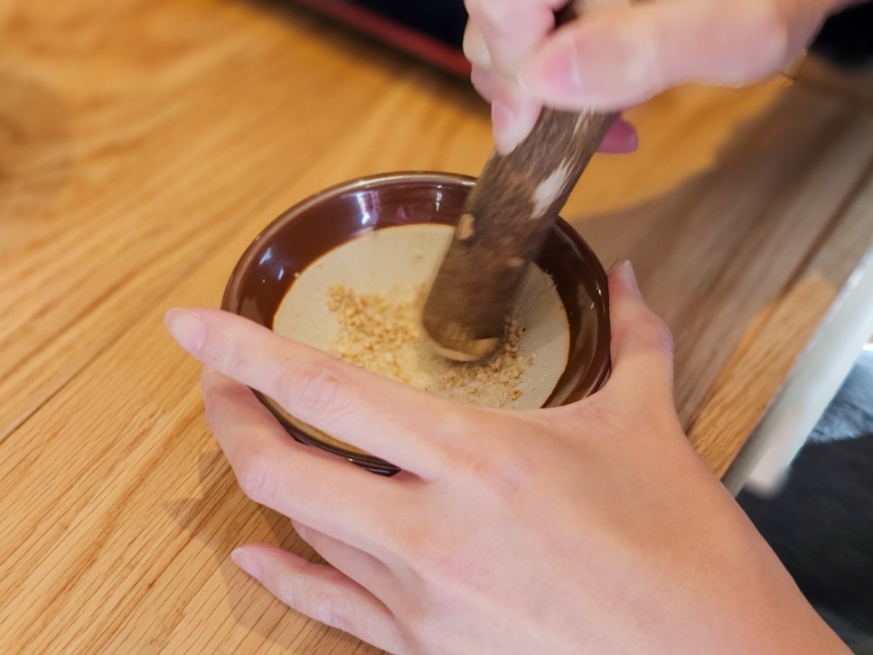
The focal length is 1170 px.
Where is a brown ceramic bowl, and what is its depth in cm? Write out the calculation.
Location: (406, 210)
Edge pixels: (251, 245), (606, 304)
Span in pixels = sqrt((606 - 251)^2 + (304 - 245)^2) = 360 px
Physical span: about 10.2 cm
Depth = focal length * physical span / span in pixels = 1170 * 10.2 / 360 = 33.1 cm
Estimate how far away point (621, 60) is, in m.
0.27
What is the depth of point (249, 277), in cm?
31.5
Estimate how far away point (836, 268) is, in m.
0.38
